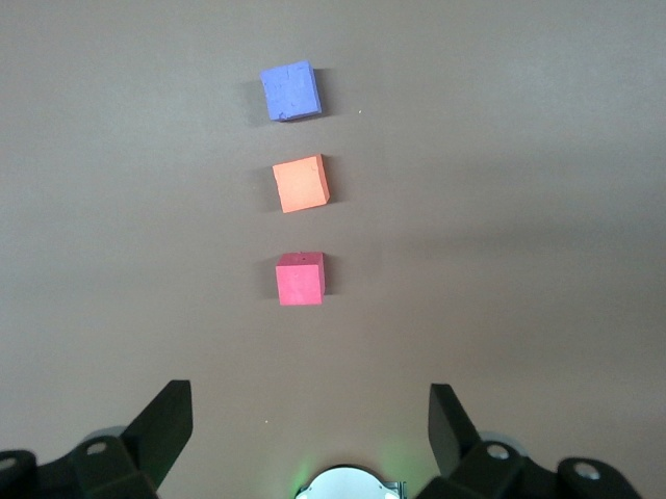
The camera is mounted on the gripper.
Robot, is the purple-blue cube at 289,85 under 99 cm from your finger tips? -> Yes
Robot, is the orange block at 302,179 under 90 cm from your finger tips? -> Yes
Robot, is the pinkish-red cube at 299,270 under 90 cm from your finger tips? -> Yes
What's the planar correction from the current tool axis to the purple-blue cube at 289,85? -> Left by 4.7 cm, then up by 23.7 cm
